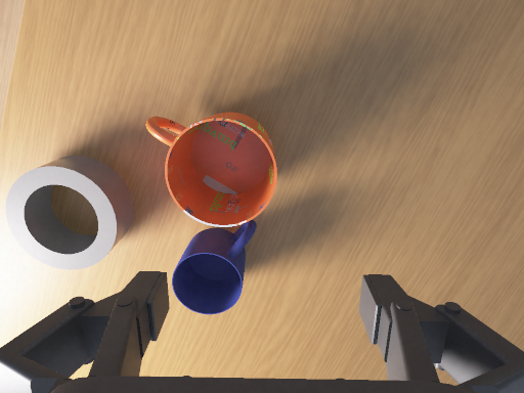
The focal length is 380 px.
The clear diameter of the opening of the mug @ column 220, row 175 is 0.09 m.
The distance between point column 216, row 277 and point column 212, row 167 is 0.14 m.
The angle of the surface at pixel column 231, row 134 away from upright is 90°.
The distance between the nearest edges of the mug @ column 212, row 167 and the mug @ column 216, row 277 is 0.02 m.
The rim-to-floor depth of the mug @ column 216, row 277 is 0.06 m.
